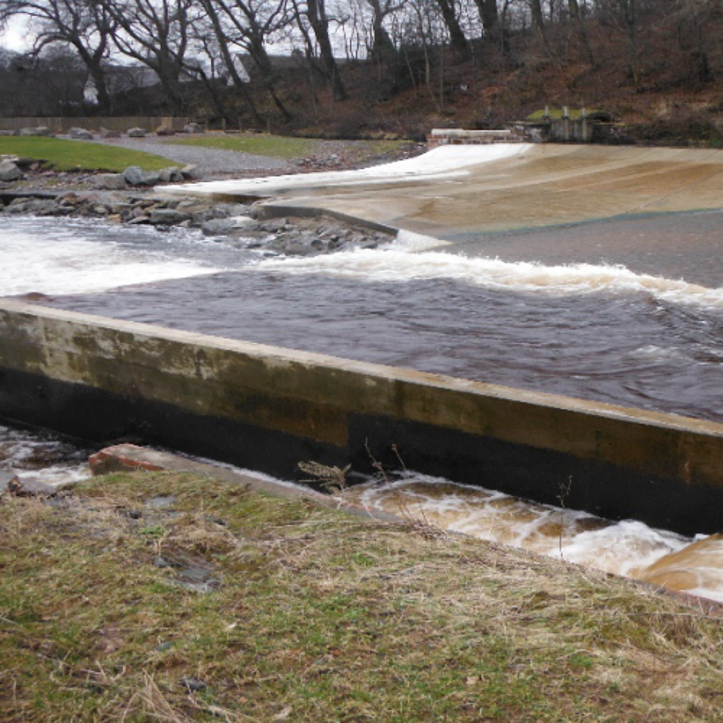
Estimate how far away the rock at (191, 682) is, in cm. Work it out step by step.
Opposite edges: (179, 680), (206, 688)
Real size ≈ 9.2 cm
Size in pixels = √((206 − 179)² + (688 − 680)²) = 28 px
Focal length ≈ 850 px
Depth = focal length × real size ÷ size in pixels = 850 × 9.2 ÷ 28 = 279.3 cm
